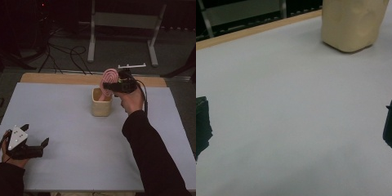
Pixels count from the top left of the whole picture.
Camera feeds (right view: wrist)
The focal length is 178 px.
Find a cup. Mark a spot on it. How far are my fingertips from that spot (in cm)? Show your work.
Where the fingertips would meet: at (295, 109), depth ≈ 11.4 cm
Cup: at (353, 21), depth ≈ 26.9 cm
Ahead = object depth − fingertip depth = 26.9 − 11.4 = 15.5 cm
Right of the fingertips ≈ 10.2 cm
Down from the fingertips ≈ -12.5 cm
Straight-line distance = √(ahead² + right² + down²) = √(15.5² + 10.2² + (-12.5)²) = 22.4 cm
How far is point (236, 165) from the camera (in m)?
0.169
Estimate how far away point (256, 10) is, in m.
1.673
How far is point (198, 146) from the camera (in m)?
0.078
